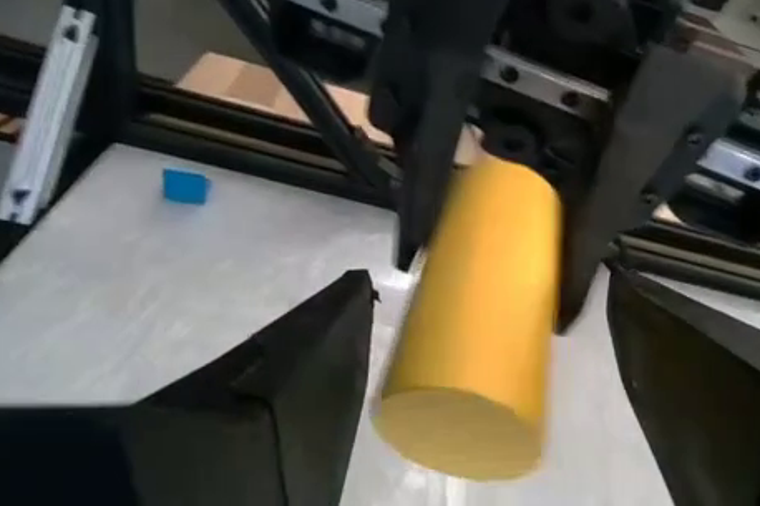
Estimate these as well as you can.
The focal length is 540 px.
Question: Would a stick that only spans the distance from the camera to the yellow cylinder at pixel (458,418) be long enough to touch the blue block at pixel (186,184) from the camera?
Answer: No

Question: Is a leftward move in the image the correct choice for getting from the yellow cylinder at pixel (458,418) to the blue block at pixel (186,184)?
Answer: Yes

Question: Making a collage where they overlap and the real depth order is kept, which of the yellow cylinder at pixel (458,418) or the blue block at pixel (186,184) goes behind?
Answer: The blue block

Question: If a hook dragged the blue block at pixel (186,184) horizontally until it reached the nearer side edge of the picture, would it move left or right?
Answer: Left

